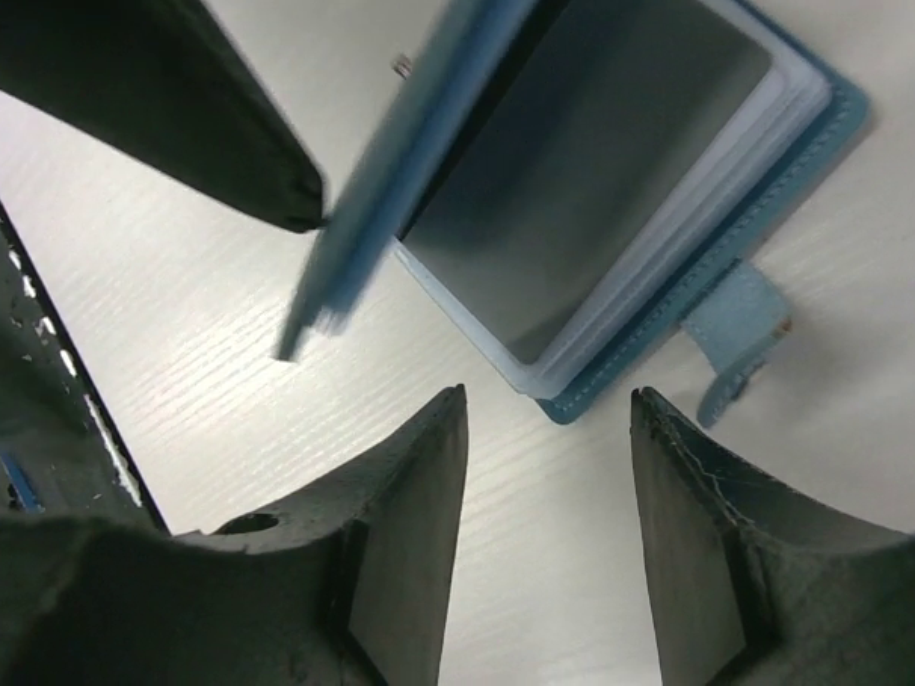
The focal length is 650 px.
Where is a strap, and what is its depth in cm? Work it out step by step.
Location: (737, 324)
Edge pixels: (690, 311), (755, 370)
Apparent size = √((755 - 690)² + (370 - 311)²) = 88 px
Actual size ≈ 2.1 cm
Distance = focal length × actual size / apparent size = 650 × 2.1 / 88 = 15.5 cm
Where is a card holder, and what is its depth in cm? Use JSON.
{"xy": [616, 126], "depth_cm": 13.6}
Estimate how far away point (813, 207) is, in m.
0.145
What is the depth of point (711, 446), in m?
0.104
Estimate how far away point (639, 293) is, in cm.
14.4
